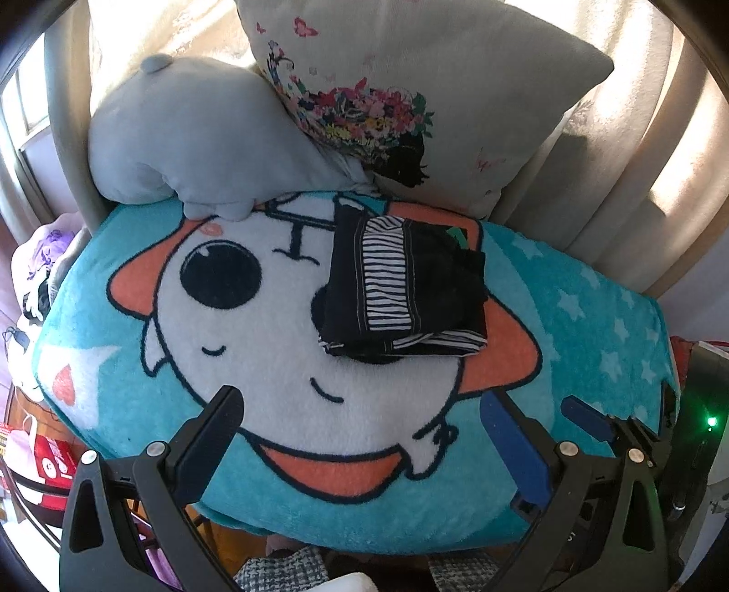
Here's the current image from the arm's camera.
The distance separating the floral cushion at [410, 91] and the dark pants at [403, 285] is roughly 17.4 centimetres.
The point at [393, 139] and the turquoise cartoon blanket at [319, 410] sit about 26.5 centimetres from each other.
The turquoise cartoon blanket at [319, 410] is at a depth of 21.7 centimetres.
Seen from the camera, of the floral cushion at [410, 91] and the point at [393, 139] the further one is the point at [393, 139].
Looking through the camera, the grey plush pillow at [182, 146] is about 23.3 centimetres away.
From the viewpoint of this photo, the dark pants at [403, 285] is 22.9 centimetres away.
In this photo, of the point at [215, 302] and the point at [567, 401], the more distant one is the point at [215, 302].
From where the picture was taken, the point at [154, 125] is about 20.8 centimetres away.
